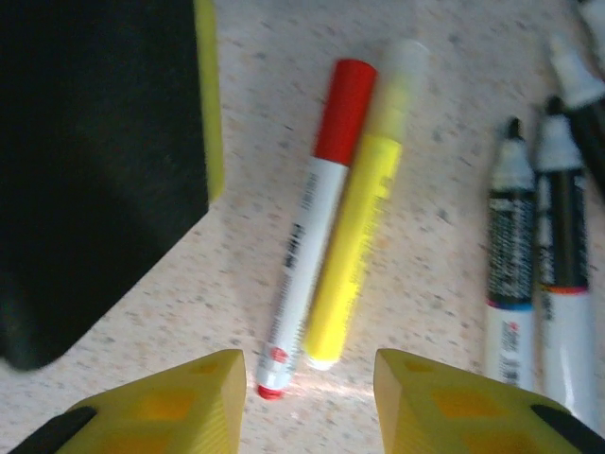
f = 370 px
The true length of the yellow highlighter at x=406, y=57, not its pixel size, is 0.139 m.
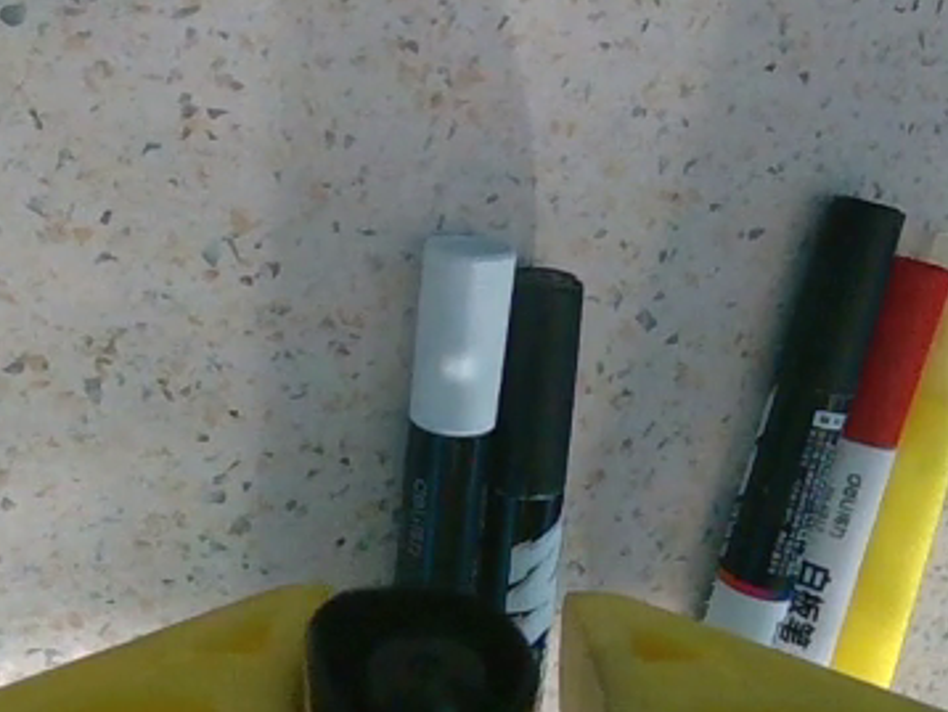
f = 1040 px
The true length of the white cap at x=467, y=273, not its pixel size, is 0.033 m.
